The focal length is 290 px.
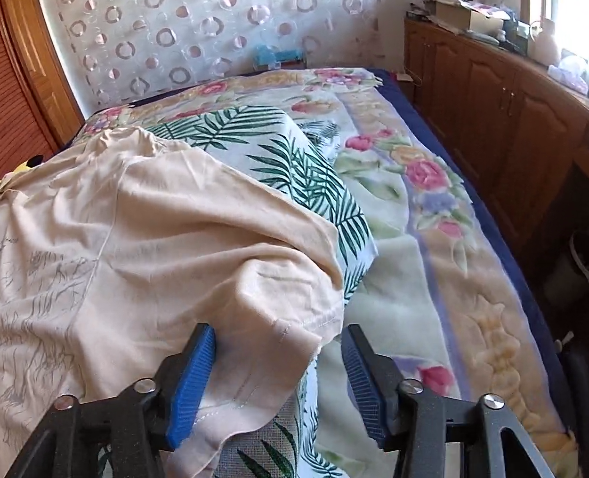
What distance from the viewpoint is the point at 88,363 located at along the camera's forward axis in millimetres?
101

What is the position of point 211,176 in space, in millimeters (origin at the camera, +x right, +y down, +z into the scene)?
(-47, -36, 158)

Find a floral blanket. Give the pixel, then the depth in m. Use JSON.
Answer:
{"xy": [422, 219], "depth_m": 0.449}

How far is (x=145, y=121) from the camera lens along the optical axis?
1.021 meters

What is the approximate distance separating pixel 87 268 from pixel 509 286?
1.600 ft

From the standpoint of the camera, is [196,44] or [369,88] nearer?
[369,88]

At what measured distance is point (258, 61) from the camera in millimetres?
1576

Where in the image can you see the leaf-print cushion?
(309, 172)

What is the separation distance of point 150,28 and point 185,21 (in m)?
0.253

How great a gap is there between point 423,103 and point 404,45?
18.98 inches

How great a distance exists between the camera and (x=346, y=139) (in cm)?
69.5

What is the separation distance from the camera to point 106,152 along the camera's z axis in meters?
0.200

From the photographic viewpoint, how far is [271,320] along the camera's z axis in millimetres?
99

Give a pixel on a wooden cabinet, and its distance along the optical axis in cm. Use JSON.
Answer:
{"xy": [501, 116], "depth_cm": 88.0}

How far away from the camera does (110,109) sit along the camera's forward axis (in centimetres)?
115.1

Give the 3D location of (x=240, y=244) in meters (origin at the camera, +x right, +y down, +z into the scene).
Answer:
(-0.025, 0.002, 0.133)

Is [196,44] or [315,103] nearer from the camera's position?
[315,103]

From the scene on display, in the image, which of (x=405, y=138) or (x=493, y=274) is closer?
(x=493, y=274)

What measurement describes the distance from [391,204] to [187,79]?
185.4 cm

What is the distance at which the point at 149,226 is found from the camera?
0.483ft
